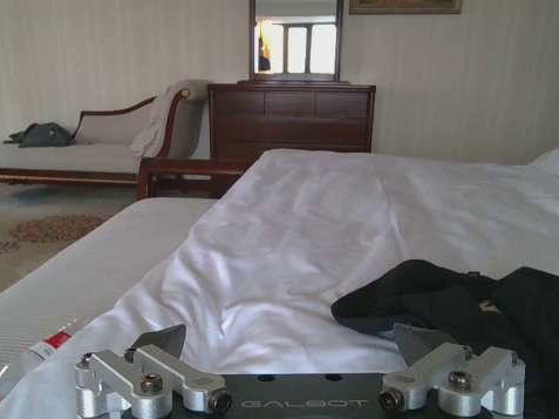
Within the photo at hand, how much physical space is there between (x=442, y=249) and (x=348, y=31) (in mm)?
3017

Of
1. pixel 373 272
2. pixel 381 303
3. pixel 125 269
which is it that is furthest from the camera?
pixel 125 269

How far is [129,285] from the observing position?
104.3 cm

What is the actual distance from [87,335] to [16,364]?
257mm

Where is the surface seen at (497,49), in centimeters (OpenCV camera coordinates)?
(157.9, -115.4, 342.5)

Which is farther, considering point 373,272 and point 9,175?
point 9,175

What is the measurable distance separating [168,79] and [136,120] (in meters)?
0.411

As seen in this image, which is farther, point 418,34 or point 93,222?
point 418,34

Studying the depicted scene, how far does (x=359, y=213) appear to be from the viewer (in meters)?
1.008

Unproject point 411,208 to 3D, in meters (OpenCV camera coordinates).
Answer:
(0.298, -0.002, 1.050)

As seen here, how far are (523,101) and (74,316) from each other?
355.6cm

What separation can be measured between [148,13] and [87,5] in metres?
0.492

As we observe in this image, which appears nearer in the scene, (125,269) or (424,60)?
(125,269)

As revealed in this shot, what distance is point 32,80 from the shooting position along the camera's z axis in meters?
3.764

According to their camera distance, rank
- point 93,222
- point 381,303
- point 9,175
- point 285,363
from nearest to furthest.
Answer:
point 285,363 → point 381,303 → point 93,222 → point 9,175

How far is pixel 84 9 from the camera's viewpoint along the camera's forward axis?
3.591 meters

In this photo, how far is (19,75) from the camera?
12.353 feet

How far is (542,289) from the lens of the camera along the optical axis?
489 millimetres

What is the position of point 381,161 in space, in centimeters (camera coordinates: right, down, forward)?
(35.2, -16.5, 161.9)

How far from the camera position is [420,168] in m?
1.492

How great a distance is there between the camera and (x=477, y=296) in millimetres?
616

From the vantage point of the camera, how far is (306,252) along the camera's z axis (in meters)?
0.760

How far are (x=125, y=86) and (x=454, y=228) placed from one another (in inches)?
132.48
